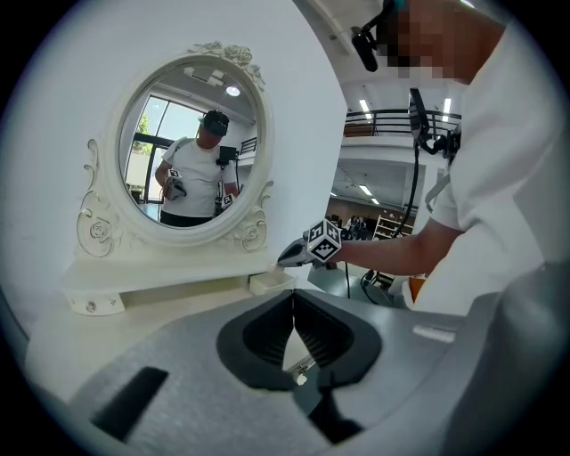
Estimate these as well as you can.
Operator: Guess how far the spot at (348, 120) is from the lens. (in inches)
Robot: Roughly 114.0 in
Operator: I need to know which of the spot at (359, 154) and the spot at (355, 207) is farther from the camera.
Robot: The spot at (355, 207)
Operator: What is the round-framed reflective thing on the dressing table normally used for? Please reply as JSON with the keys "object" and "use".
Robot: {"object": "mirror", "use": "seeing your own reflection, for example while grooming or dressing"}
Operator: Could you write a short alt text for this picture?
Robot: A person in a white T-shirt works with hand-held grippers at a cream dressing table with an ornate mirror.
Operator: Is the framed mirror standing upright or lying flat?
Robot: The mirror is standing upright.
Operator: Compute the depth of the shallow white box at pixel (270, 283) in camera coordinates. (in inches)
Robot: Roughly 17.4 in
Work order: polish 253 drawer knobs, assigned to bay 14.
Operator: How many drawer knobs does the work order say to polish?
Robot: The work order says to polish 253 drawer knobs.
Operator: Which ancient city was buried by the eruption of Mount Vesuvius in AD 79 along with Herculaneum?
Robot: Pompeii was buried by that eruption along with Herculaneum.
